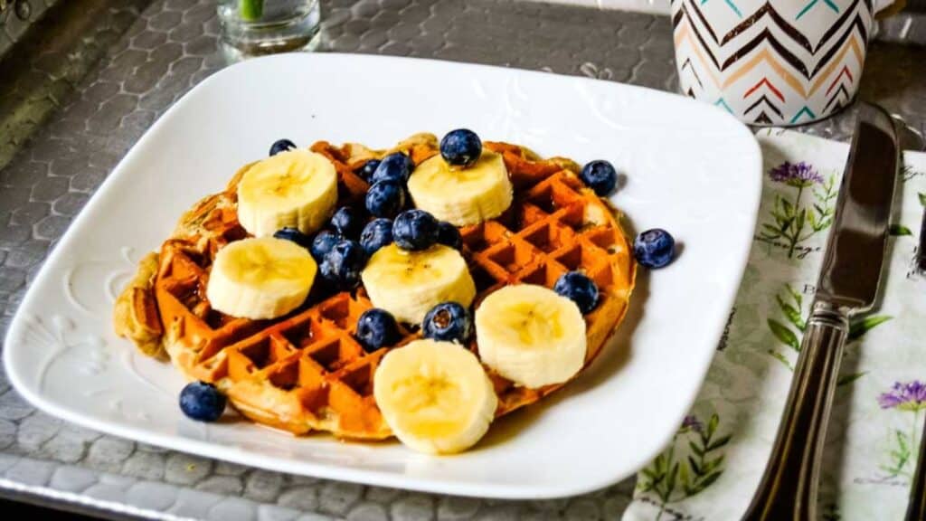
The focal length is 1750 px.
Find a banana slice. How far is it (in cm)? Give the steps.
Location: (434, 396)
Opposite edges: (381, 362), (487, 430)
Apparent size = √((487 - 381)² + (430 - 362)²) = 126 px
Actual size ≈ 3.5 cm
Distance from the camera = focal length · actual size / apparent size = 1750 · 3.5 / 126 = 48.6 cm
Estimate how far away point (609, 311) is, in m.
0.528
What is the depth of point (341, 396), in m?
0.504
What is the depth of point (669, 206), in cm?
57.7
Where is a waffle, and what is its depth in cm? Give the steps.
Location: (322, 331)
Opposite edges: (122, 335), (626, 238)
Apparent size = √((626 - 122)² + (335 - 238)²) = 513 px
Actual size ≈ 15.8 cm
Distance from the camera = focal length · actual size / apparent size = 1750 · 15.8 / 513 = 53.9 cm
